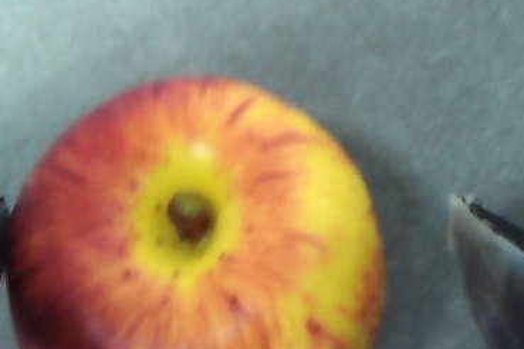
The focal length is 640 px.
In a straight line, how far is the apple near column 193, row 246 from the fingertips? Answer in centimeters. 2.2
